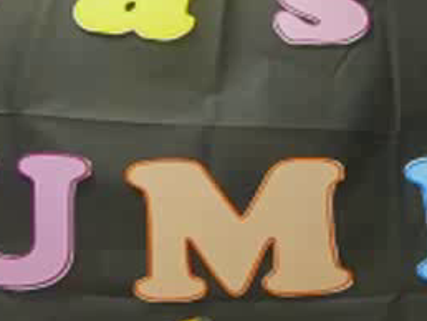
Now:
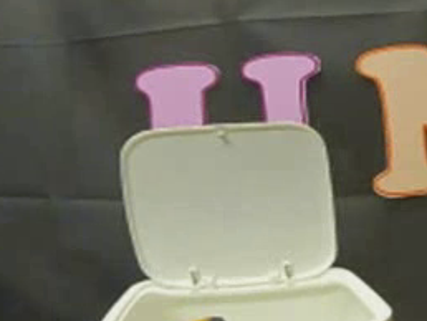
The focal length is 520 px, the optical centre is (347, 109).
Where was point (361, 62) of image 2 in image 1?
[131, 171]
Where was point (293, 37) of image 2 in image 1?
[71, 138]
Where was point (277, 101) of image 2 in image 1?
[46, 200]
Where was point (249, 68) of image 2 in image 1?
[24, 163]
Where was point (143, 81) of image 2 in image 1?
out of view
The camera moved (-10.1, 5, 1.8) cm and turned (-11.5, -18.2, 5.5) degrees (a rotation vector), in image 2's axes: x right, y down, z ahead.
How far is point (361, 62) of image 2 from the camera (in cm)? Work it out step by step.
In image 1: (131, 171)
Lens distortion: too large to triangulate
Depth by eye ~ 83.2 cm
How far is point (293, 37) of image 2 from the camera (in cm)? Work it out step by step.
In image 1: (71, 138)
Lens distortion: too large to triangulate
Depth by eye ~ 85.0 cm
